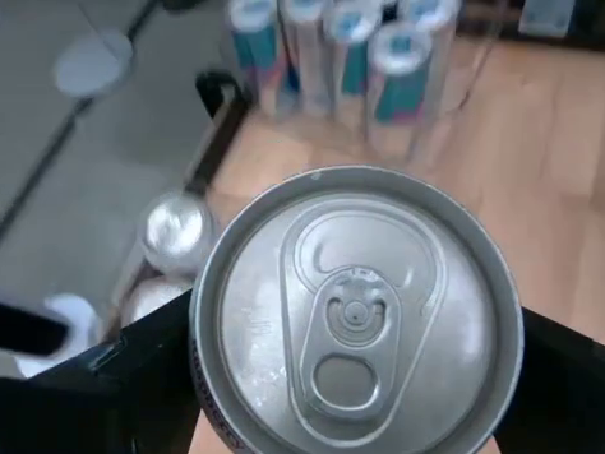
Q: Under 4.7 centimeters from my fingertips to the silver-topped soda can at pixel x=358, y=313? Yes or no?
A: yes
